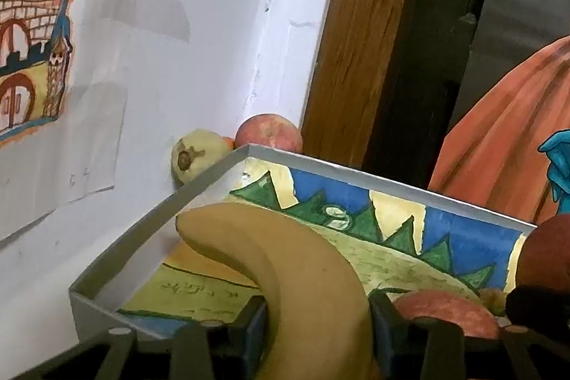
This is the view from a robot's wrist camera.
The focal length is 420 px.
Would a depth camera at this viewpoint give the pale tan fruit located at column 196, row 152 a greater depth reading than the banana located at column 314, row 370? Answer in JSON. Answer: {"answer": "yes"}
Starting your eye at the banana located at column 314, row 370 in the image and moving it to the pale tan fruit located at column 196, row 152, does your gaze move left or right? Answer in JSON. Answer: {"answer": "left"}
If I tell someone to run a cable straight from the camera to one object, which needs less cable, the red apple located at column 268, row 129 or the banana located at column 314, row 370? Answer in JSON. Answer: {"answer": "the banana"}
Which direction, right or left, would the pale tan fruit located at column 196, row 152 need to go to end up on the other side of the banana located at column 314, row 370 as seen by the camera? Answer in JSON. Answer: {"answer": "right"}
